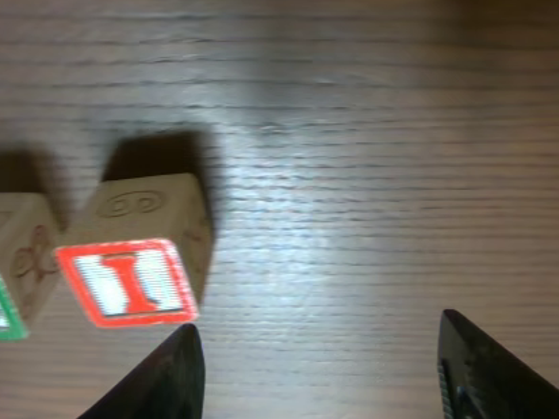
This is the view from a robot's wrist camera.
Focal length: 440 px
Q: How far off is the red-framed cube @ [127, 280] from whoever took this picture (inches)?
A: 4.3 in
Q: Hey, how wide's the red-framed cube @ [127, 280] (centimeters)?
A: 3.0 cm
